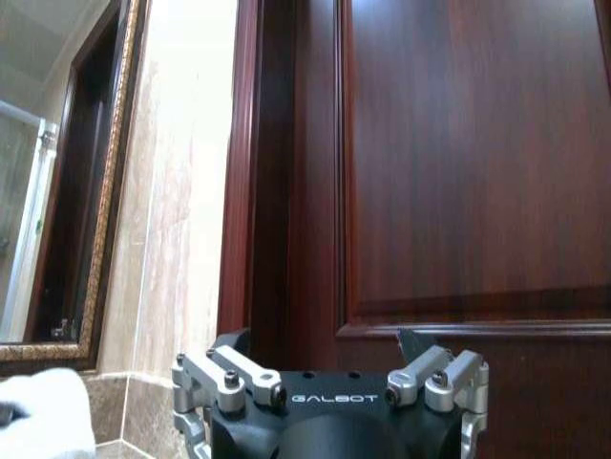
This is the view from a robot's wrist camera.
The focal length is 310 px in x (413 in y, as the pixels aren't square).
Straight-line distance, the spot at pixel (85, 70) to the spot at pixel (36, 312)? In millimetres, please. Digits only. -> 865
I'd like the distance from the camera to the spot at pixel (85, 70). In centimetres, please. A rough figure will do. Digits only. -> 148
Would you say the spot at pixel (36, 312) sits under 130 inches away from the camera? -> yes
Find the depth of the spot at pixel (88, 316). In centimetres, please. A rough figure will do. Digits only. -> 71
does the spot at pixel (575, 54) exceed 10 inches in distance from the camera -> yes
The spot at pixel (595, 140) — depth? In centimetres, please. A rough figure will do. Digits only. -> 37
